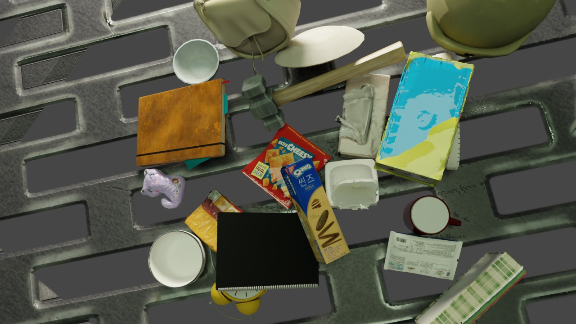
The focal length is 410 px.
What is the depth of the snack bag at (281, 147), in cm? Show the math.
Edge pixels: (307, 138), (263, 190)
Physical span ~ 14.3 cm
Span in the image = sqrt((307 - 263)**2 + (190 - 138)**2) = 68 px
Distance from the camera = focal length * physical span / span in the image = 410 * 14.3 / 68 = 86.2 cm
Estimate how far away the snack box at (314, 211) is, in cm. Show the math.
Edge pixels: (294, 162), (335, 260)
Physical span ~ 21.1 cm
Span in the image = sqrt((335 - 294)**2 + (260 - 162)**2) = 106 px
Distance from the camera = focal length * physical span / span in the image = 410 * 21.1 / 106 = 81.6 cm
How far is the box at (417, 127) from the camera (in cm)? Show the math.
Edge pixels: (442, 58), (405, 178)
Physical span ~ 22.9 cm
Span in the image = sqrt((442 - 405)**2 + (178 - 58)**2) = 126 px
Distance from the camera = focal length * physical span / span in the image = 410 * 22.9 / 126 = 74.5 cm
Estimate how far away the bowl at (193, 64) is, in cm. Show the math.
Edge pixels: (172, 61), (219, 61)
Physical span ~ 10.6 cm
Span in the image = 219 - 172 = 47 px
Distance from the camera = focal length * physical span / span in the image = 410 * 10.6 / 47 = 92.5 cm
